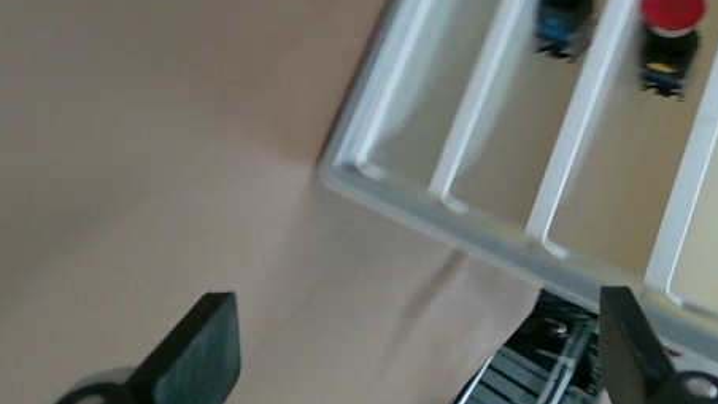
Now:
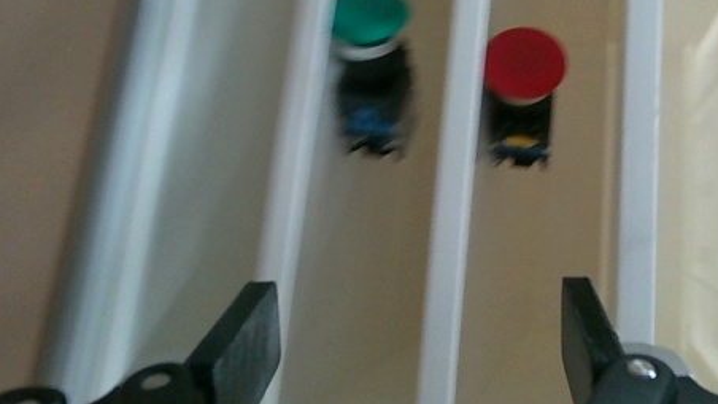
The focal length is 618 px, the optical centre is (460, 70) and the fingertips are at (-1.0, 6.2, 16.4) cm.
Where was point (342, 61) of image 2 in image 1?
out of view
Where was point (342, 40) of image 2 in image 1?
out of view
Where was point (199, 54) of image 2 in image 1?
out of view
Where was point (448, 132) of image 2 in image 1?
[594, 45]
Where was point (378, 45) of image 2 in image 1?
out of view
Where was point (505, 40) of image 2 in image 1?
out of view
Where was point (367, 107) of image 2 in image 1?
[556, 17]
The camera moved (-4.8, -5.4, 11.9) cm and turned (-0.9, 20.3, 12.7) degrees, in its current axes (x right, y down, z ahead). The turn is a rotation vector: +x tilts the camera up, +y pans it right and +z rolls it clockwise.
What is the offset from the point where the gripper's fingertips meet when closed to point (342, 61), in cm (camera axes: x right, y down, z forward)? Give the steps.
In image 1: out of view, so can't triangulate
Estimated depth ~ 26.8 cm
Right of the camera = (x - centre x) * depth / focal length = (342 - 460) * 26.8 / 618 = -5.1 cm
Down from the camera = (y - centre y) * depth / focal length = (61 - 70) * 26.8 / 618 = -0.4 cm
Offset = (right, down, depth) - fingertips = (-5.1, -0.4, 26.8) - (-1.0, 6.2, 16.4) = (-4.1, -6.6, 10.4) cm
If I closed now, would that point be between the fingertips? no
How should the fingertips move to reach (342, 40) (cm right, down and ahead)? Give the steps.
In image 1: out of view, so can't triangulate
Estimated depth ~ 25.7 cm
Right of the camera = (x - centre x) * depth / focal length = (342 - 460) * 25.7 / 618 = -4.9 cm
Down from the camera = (y - centre y) * depth / focal length = (40 - 70) * 25.7 / 618 = -1.2 cm
Offset = (right, down, depth) - fingertips = (-4.9, -1.2, 25.7) - (-1.0, 6.2, 16.4) = (-3.9, -7.4, 9.3) cm
If I closed now, would that point be between the fingertips? no
